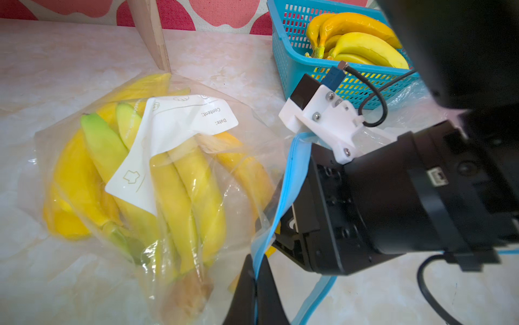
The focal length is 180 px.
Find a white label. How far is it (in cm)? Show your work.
Position in the image: (174, 123)
Edge pixels: (117, 197), (206, 96)
Apparent span = √((206 - 117)² + (197 - 96)²) = 135 px
Real span ≈ 11.9 cm
Depth = focal length × real span / apparent span = 180 × 11.9 / 135 = 15.9 cm
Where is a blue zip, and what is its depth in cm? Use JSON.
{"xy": [283, 191], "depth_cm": 9.5}
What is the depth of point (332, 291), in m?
0.206
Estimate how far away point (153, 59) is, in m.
0.373
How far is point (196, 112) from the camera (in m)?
0.185
